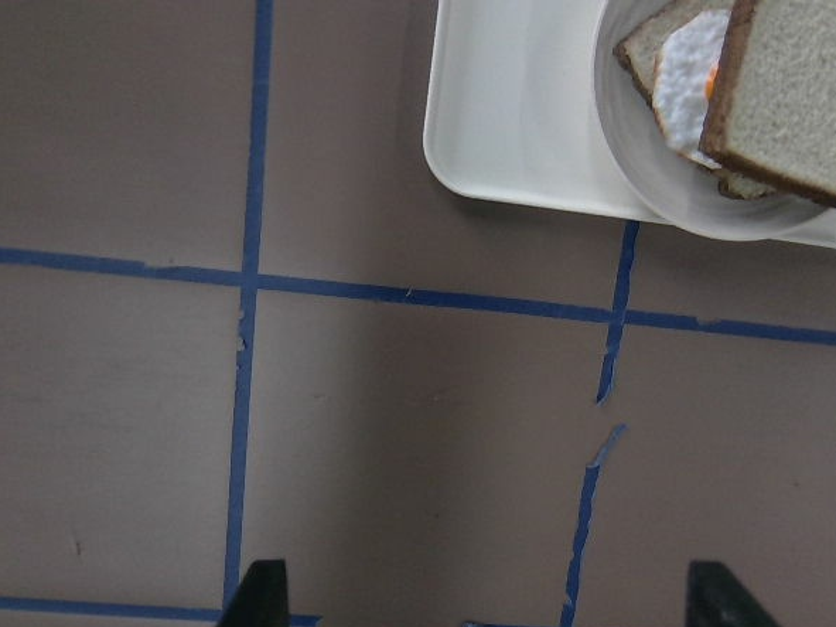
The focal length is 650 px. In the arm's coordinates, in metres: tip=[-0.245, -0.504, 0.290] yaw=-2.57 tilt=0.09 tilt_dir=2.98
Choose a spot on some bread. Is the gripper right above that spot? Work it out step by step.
Bread: at (787, 121)
Where the gripper would land: (420, 354)
Offset right in the image ≈ 0.205 m
Offset up in the image ≈ 0.144 m
Image right, in the arm's axes = (cos(yaw), sin(yaw)) = (cos(-2.57), sin(-2.57)) = (-0.841, -0.541)
Image up, in the arm's axes = (-sin(yaw), cos(yaw)) = (0.541, -0.841)
Move = offset right × image right + offset up × image up = 0.205 × (-0.841, -0.541) + 0.144 × (0.541, -0.841) = (-0.095, -0.232) m
Target = tip + move = (-0.245, -0.504) + (-0.095, -0.232) = (-0.340, -0.736) m
Length of the move = √((-0.095)² + (-0.232)²) = 0.251 m
Lined up (within 0.02 m)? 0.251 ≥ 0.02, so no
